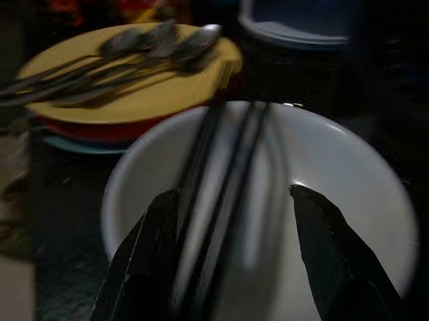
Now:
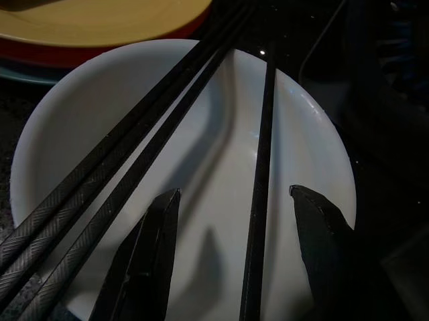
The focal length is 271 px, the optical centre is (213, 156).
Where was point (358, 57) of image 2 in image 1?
[370, 85]
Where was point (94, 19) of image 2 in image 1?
[148, 103]
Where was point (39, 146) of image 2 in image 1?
[120, 187]
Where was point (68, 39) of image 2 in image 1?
[132, 116]
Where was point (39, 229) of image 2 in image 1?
on the gripper
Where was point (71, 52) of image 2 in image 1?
[135, 125]
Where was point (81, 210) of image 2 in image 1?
on the gripper
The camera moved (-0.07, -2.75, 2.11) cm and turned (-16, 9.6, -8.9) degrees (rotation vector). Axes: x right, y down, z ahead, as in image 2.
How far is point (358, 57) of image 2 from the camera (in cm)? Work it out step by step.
Match in image 1: (370, 85)
Lens distortion: small
Without the rotation = (370, 85) rotated by (16, -9.6, 8.9) degrees = (341, 30)
Shift in y = 30 - 57 = -27 px
Pixels from centre = 30 - 156 = -126 px
Depth = (focal length * move down - pixels from centre * move ahead) / shift = (271 * (-2.75) - (-126) * 2.11) / (-27) = (-745.25 - (-265.86)) / (-27) = -479.39 / (-27) = 17.8 cm
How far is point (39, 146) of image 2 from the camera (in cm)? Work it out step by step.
Match in image 1: (120, 187)
Lens distortion: small
Without the rotation = (120, 187) rotated by (16, -9.6, 8.9) degrees = (66, 90)
Shift in y = 90 - 146 = -56 px
Pixels from centre = 90 - 156 = -66 px
Depth = (focal length * move down - pixels from centre * move ahead) / shift = (271 * (-2.75) - (-66) * 2.11) / (-56) = (-745.25 - (-139.26)) / (-56) = -605.99 / (-56) = 10.8 cm
